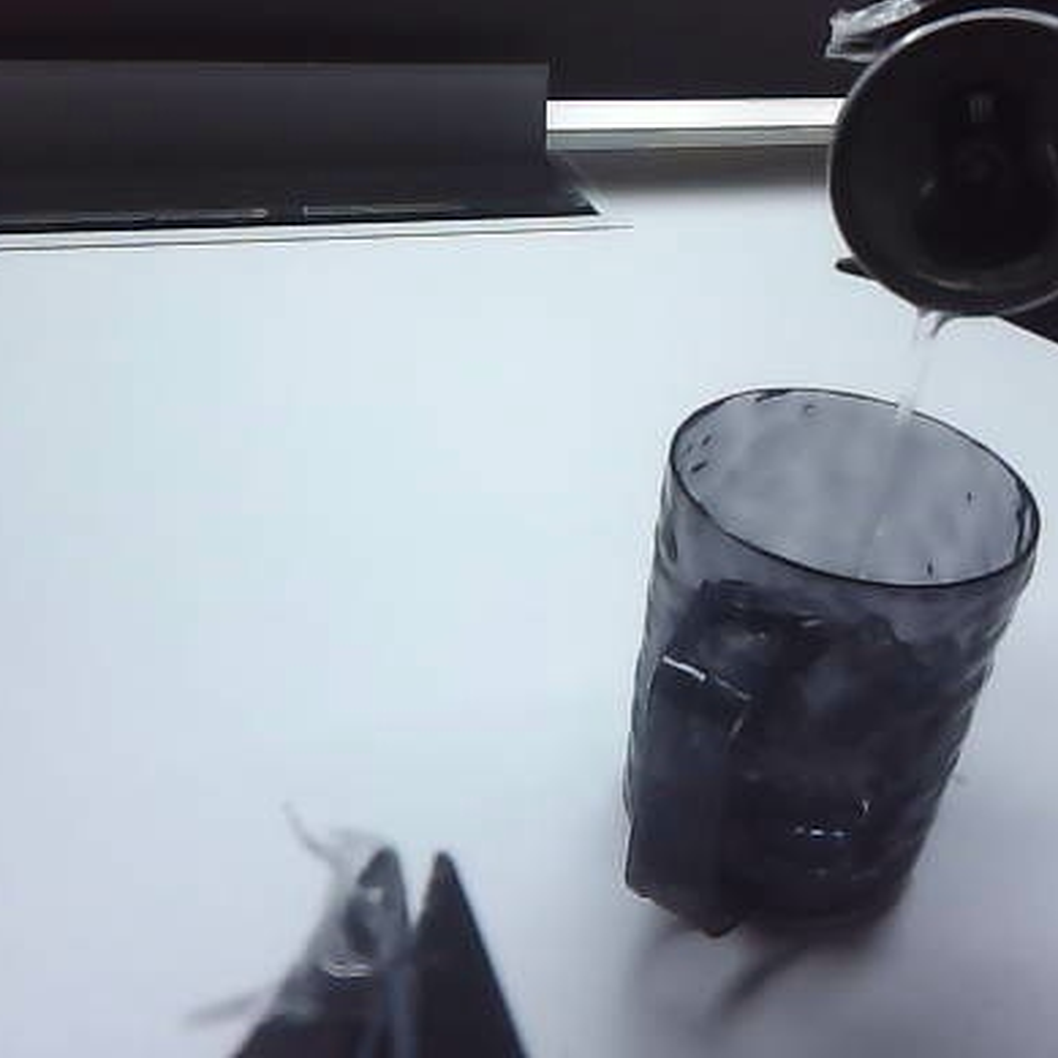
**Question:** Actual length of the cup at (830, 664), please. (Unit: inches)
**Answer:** 4.8

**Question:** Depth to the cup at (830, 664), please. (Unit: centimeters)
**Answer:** 23.5

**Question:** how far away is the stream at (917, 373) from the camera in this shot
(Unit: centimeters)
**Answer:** 51.6

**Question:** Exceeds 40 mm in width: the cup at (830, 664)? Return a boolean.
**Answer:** true

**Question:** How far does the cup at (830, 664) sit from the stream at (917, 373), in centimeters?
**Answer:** 30.6

